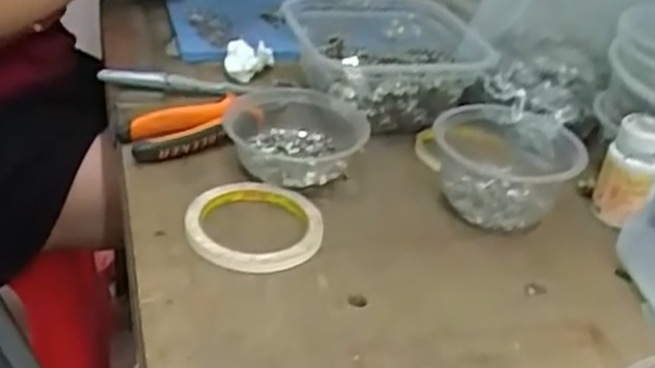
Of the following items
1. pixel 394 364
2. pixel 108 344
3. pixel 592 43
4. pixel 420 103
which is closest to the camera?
pixel 394 364

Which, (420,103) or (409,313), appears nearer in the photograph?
(409,313)

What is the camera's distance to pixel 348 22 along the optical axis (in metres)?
0.787

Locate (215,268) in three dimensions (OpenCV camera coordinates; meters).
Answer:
(-0.076, 0.057, 0.520)

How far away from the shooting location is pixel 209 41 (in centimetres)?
83.6

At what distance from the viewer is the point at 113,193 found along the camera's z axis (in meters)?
0.833

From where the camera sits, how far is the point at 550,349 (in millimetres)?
487

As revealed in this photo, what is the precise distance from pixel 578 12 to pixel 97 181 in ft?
1.741

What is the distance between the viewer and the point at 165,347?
458mm

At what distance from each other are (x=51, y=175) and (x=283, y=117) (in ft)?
1.128

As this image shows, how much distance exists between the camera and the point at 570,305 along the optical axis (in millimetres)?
527

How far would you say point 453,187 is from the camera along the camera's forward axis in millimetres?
605

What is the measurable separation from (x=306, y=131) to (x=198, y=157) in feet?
0.305

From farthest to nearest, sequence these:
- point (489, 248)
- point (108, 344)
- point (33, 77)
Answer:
1. point (108, 344)
2. point (33, 77)
3. point (489, 248)

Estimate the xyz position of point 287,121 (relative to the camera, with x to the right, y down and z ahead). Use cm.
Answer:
(-3.5, -5.5, 67.5)

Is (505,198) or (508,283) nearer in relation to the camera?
(508,283)

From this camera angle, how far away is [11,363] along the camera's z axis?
75.5 cm

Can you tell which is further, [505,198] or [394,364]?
[505,198]

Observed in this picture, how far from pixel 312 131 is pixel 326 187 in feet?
0.216

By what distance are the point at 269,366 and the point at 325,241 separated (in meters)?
0.133

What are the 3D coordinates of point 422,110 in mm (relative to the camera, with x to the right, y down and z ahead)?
(85, -66, 689)

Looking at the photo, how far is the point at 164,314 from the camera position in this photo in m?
0.482

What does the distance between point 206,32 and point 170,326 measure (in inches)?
17.65
